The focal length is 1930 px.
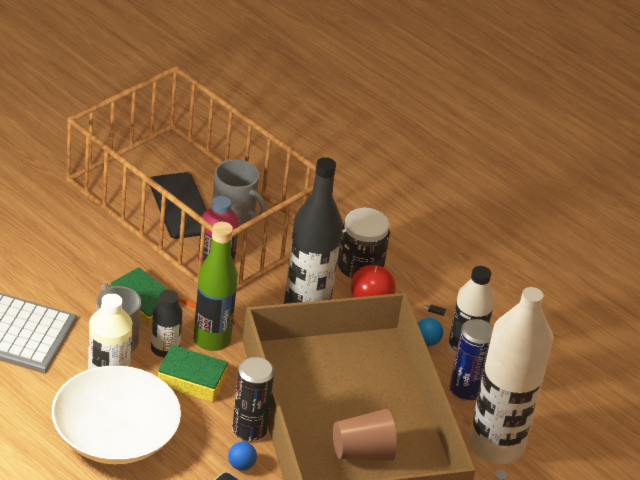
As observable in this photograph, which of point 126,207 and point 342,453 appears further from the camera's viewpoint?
point 126,207

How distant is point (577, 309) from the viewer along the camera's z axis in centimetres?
319.3

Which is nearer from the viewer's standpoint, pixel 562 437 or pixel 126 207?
pixel 562 437

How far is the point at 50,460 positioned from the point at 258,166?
0.78m

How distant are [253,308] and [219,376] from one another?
0.13 metres

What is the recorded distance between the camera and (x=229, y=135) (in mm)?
3318

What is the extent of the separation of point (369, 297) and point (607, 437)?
0.43 meters

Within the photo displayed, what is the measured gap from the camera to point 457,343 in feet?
10.03

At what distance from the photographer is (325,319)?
10.029 ft

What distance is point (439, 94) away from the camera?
11.820ft

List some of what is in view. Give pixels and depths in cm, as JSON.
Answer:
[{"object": "cup", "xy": [366, 437], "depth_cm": 283.5}, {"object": "bowl", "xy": [116, 414], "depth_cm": 290.1}]

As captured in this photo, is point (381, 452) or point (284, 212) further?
point (284, 212)

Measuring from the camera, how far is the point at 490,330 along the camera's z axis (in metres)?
2.94

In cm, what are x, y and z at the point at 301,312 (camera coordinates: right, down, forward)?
(-2.9, 11.4, 303.3)

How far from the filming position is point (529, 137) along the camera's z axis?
139.06 inches

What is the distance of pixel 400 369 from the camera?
303.9cm

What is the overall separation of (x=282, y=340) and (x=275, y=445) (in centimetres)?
23.4

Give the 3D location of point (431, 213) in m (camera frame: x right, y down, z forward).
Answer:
(0.193, -0.046, 3.340)
